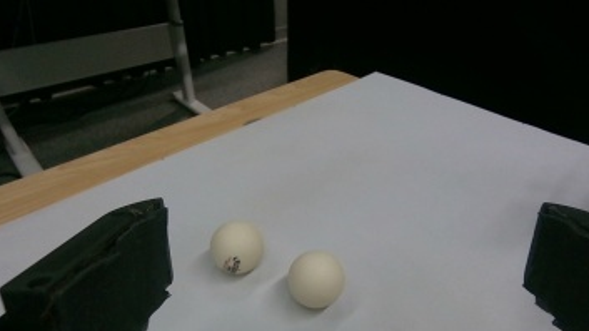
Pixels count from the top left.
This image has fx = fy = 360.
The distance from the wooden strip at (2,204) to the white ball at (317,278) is 336mm.
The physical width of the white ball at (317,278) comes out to 38mm.
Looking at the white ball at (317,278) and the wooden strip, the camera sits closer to the white ball.
